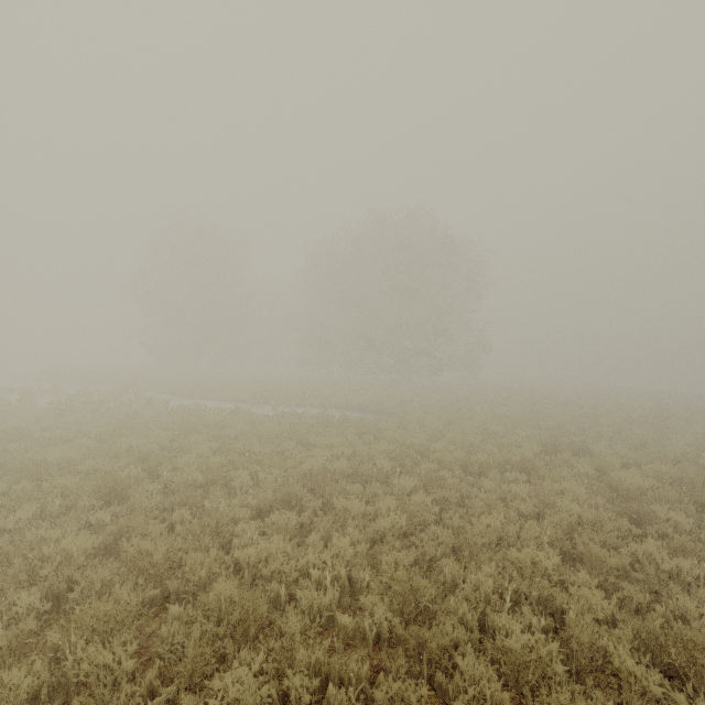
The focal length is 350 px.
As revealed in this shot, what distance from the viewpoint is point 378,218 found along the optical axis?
32844 mm

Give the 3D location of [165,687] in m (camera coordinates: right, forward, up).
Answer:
(-1.85, 3.50, -3.33)

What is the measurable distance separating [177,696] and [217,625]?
74 cm

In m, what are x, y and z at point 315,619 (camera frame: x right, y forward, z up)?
(-0.44, 4.24, -3.21)

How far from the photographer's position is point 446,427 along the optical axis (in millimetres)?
15656

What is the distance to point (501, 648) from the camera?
11.9 ft

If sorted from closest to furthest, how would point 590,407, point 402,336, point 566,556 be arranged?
1. point 566,556
2. point 590,407
3. point 402,336

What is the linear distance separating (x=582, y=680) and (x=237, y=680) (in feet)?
11.4

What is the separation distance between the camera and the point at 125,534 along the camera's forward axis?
228 inches

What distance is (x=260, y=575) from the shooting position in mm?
5301

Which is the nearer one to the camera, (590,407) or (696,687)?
(696,687)

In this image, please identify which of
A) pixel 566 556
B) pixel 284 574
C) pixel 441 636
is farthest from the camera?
pixel 566 556

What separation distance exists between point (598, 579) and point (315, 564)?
4160 mm

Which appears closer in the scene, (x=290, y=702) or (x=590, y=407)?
(x=290, y=702)

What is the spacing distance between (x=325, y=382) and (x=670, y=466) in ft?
85.3

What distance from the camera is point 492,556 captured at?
550 cm

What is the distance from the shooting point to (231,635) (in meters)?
4.00

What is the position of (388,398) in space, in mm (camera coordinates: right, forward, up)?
(2626, 25859, -3354)

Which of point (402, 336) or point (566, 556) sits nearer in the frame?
point (566, 556)

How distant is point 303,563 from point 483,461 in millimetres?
6629
